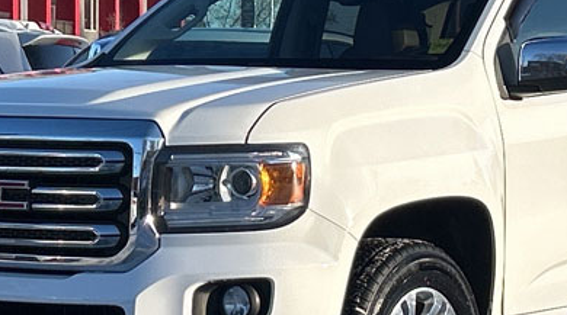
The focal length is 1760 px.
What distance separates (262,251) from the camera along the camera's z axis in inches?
204

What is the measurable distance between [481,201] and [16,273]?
5.22ft

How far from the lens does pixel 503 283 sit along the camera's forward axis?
6093mm

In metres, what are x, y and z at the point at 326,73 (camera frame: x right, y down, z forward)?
(0.15, -0.29, 6.15)

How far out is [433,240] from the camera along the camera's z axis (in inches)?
240

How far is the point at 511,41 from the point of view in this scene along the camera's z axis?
21.0ft

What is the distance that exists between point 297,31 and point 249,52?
0.70 ft

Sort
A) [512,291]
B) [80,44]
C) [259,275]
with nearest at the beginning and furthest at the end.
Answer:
1. [259,275]
2. [512,291]
3. [80,44]

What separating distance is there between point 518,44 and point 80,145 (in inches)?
74.8

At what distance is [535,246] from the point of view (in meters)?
6.21

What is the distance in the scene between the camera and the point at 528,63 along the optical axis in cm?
613

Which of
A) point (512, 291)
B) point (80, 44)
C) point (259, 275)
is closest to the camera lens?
point (259, 275)

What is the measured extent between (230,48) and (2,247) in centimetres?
168

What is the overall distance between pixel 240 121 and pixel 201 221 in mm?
331

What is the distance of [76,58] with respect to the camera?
7221 mm

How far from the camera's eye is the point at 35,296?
5239 millimetres

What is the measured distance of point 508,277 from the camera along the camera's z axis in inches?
240

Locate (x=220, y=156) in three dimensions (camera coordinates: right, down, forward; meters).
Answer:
(-0.19, 0.00, 5.22)

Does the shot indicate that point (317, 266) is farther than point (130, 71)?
No

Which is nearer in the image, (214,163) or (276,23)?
(214,163)

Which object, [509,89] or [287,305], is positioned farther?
[509,89]

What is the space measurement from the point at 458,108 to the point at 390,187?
0.51 m

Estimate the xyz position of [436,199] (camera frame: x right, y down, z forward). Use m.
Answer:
(0.50, 0.14, 5.77)
